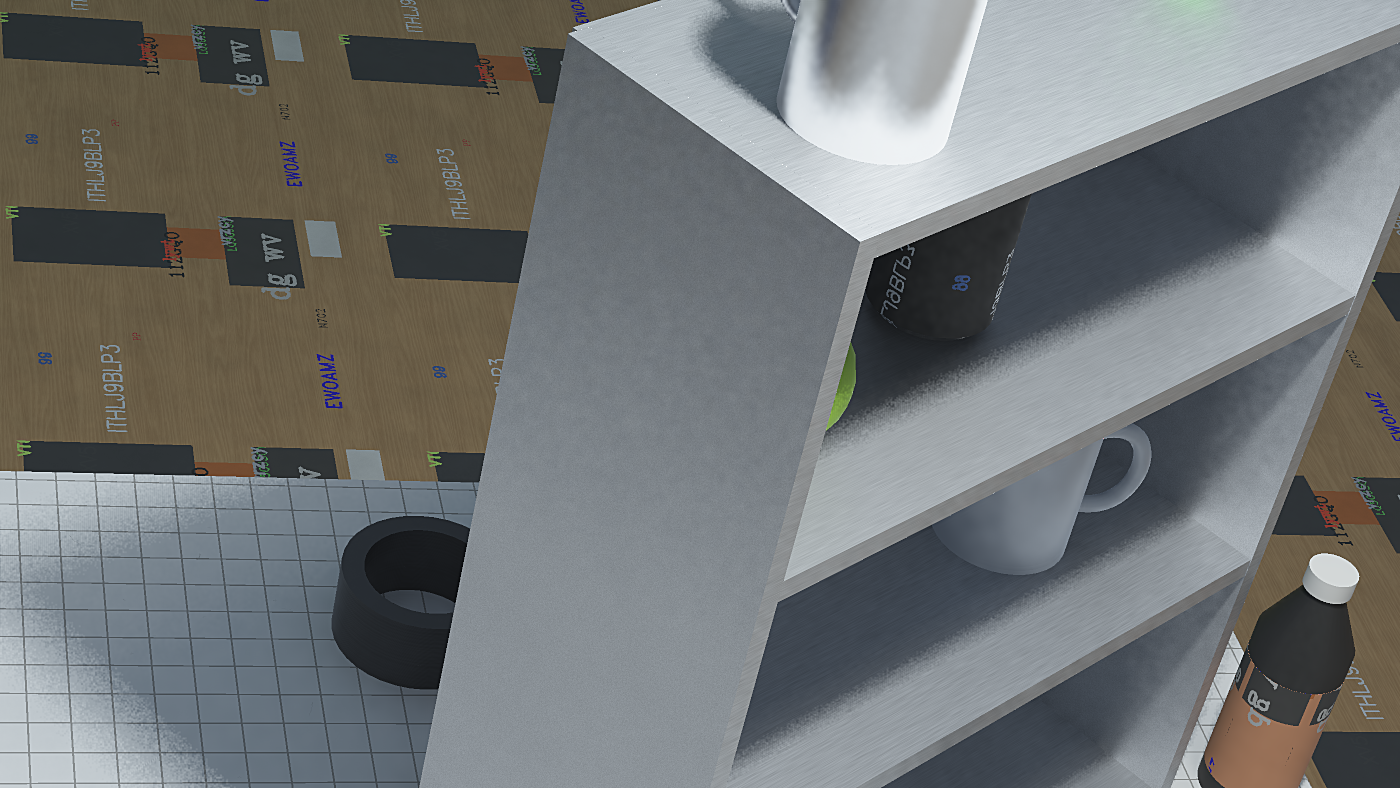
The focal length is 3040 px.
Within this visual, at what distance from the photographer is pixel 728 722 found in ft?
4.485

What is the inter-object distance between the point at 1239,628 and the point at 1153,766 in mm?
1225

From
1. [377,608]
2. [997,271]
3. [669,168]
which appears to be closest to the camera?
[669,168]

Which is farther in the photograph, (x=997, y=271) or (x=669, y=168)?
(x=997, y=271)

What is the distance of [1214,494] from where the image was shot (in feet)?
5.677

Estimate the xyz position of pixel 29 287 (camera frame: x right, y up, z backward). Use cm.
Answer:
(-68.0, 10.8, -308.3)

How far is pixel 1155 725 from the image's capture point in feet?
5.966

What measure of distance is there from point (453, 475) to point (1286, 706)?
1320 millimetres

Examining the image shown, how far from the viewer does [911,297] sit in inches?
58.55

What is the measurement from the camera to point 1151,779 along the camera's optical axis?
1834mm

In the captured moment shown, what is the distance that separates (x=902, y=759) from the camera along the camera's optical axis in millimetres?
1533

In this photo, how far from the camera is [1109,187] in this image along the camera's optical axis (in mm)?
1659

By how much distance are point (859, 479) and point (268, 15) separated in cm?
233.1

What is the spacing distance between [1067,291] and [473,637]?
0.355 metres

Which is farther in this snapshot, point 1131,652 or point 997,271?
point 1131,652

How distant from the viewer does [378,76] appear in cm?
354.3

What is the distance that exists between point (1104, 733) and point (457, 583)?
0.405m

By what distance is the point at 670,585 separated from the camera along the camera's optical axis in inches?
53.78

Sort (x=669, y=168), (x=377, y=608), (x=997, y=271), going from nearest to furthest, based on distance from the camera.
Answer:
(x=669, y=168) → (x=997, y=271) → (x=377, y=608)

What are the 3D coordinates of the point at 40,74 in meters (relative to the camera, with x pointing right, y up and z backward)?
(-0.739, 0.358, -3.404)

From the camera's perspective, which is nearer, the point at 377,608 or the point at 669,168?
the point at 669,168

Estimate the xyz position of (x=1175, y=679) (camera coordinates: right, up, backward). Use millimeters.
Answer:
(281, -169, -1796)

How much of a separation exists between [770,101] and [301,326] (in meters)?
1.884
